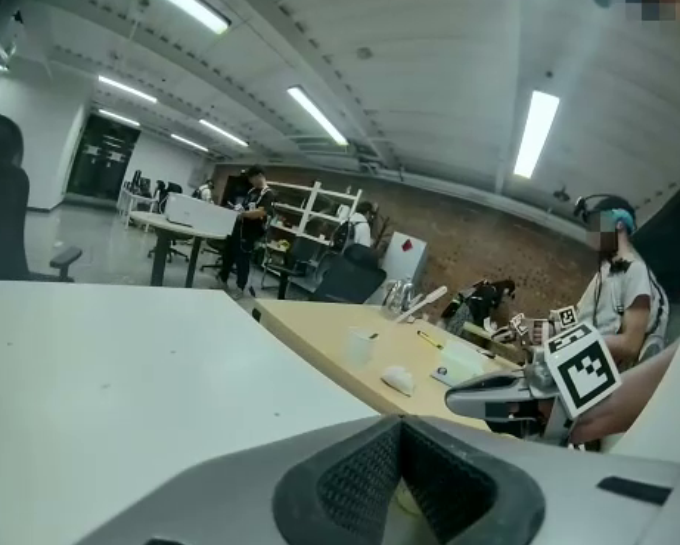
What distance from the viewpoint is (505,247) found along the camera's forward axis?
2.916 meters

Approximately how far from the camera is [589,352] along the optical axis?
0.117m

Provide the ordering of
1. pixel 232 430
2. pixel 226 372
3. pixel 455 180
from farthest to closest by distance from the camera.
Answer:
pixel 455 180 → pixel 226 372 → pixel 232 430

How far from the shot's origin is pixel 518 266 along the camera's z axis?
276.2 centimetres

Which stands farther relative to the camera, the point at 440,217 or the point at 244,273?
the point at 440,217

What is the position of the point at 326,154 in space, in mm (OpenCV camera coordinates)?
(-320, -2276, 4237)

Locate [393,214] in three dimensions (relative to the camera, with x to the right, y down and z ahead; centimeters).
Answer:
(91.9, -105.4, 392.5)

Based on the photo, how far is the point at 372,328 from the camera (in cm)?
78.0

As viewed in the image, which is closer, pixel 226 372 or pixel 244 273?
pixel 226 372

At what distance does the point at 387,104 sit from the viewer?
99.51 inches

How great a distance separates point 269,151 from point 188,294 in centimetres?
600.2

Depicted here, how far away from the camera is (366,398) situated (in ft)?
1.313

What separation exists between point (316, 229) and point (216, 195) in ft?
9.832

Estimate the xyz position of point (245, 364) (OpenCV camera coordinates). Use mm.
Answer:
(-168, 150, 364)

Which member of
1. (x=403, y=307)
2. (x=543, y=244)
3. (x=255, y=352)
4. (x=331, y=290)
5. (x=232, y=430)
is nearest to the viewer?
(x=232, y=430)

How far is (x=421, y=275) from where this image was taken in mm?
3412

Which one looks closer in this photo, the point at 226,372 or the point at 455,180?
the point at 226,372

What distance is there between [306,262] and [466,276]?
257.4 centimetres

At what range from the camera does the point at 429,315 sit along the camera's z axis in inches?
130.51

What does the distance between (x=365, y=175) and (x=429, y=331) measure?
400.9 cm

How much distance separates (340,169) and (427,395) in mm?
4920

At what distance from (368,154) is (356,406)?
14.282 ft

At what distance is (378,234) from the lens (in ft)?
12.657
